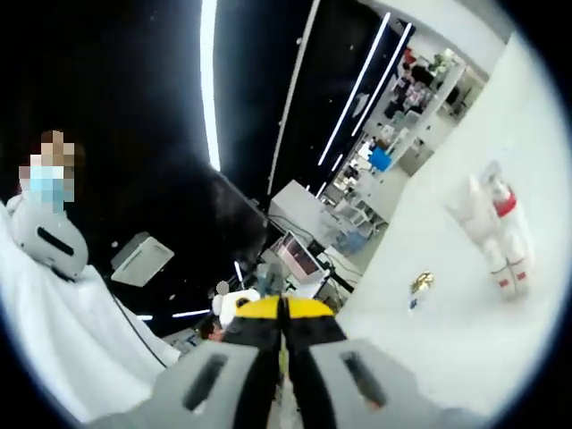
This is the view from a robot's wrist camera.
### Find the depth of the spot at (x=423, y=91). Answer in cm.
Somewhere near 260.7 cm.

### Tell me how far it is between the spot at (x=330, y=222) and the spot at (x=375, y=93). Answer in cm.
My estimate is 423.9 cm.

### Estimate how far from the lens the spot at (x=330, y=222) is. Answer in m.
4.350 m or so.

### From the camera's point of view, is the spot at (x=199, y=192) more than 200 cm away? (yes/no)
Yes

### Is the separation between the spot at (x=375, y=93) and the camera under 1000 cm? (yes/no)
Yes

